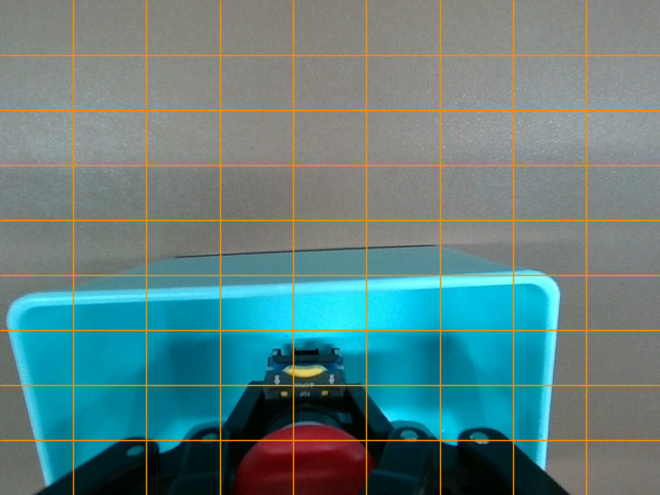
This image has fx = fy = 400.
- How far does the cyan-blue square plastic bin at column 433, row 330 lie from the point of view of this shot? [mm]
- 175 millimetres
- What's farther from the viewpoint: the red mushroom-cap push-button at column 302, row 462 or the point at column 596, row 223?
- The point at column 596, row 223
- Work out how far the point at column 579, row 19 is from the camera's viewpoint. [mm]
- 152 millimetres
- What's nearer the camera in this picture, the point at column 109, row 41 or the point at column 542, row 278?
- The point at column 542, row 278
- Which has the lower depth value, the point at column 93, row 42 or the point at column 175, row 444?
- The point at column 93, row 42
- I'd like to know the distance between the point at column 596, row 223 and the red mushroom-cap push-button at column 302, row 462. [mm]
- 153 millimetres
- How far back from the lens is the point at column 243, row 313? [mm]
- 173 millimetres
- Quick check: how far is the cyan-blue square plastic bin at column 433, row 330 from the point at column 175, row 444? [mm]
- 128 millimetres
